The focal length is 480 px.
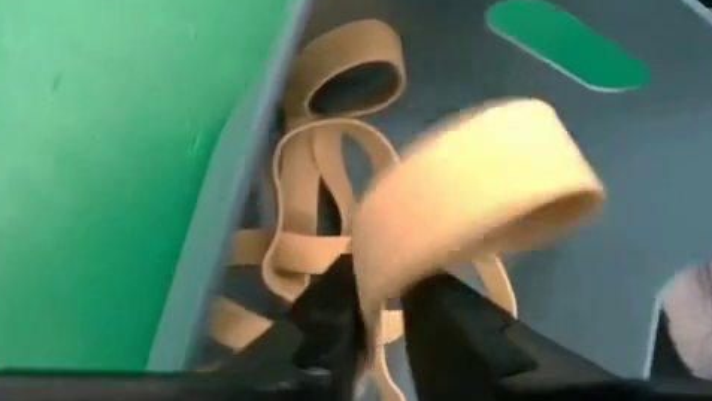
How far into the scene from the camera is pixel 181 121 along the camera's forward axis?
17.6cm

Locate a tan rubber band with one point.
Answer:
[473, 193]

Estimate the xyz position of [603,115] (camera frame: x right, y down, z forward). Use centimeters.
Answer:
(8.7, -3.0, 17.7)

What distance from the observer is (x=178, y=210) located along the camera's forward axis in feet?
0.58

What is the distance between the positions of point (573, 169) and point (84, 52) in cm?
15.7

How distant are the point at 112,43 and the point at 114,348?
10.8cm

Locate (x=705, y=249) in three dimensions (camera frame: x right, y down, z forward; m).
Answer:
(0.127, 0.018, 0.185)

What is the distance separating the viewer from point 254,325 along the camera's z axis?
0.510 ft

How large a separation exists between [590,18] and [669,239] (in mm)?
103

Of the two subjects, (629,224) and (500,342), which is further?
(629,224)

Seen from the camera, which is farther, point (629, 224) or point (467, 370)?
point (629, 224)

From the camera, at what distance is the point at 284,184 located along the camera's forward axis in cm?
17.1

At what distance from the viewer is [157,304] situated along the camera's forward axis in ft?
0.57

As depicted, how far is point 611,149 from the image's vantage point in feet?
0.62

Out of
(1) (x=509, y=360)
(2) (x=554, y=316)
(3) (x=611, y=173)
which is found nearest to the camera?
(1) (x=509, y=360)

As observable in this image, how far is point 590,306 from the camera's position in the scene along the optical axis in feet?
0.69

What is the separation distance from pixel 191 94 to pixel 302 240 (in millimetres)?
70

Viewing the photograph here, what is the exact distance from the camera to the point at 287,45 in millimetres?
78
